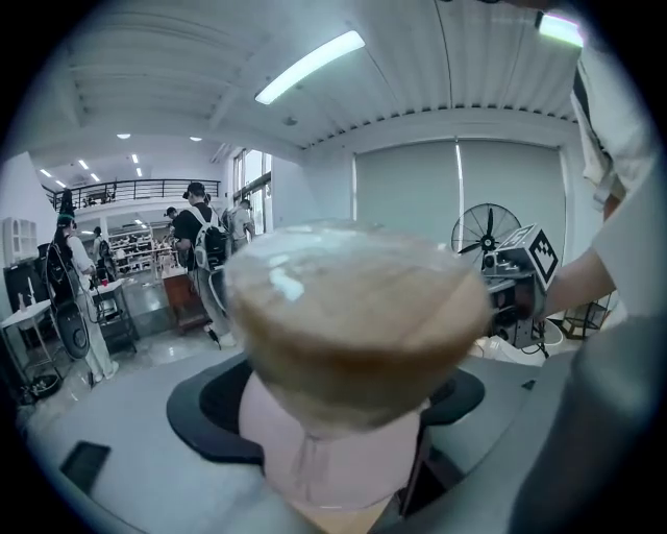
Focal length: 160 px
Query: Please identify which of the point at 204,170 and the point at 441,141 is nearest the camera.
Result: the point at 441,141
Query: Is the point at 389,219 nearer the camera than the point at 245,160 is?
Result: yes
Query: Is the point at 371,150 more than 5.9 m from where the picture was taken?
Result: no
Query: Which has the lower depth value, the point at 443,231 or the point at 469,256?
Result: the point at 469,256
